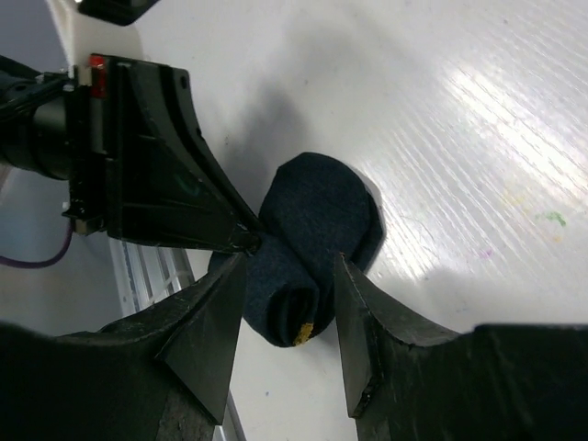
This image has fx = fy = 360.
So how far away from us is pixel (496, 97) in this picture in mm?
165 mm.
Along the camera's depth axis, how much farther is pixel (111, 299) than pixel (559, 279) in mm?
Roughly 223 mm.
Distance of pixel (64, 135) from the lens in mm?
About 195 mm from the camera.
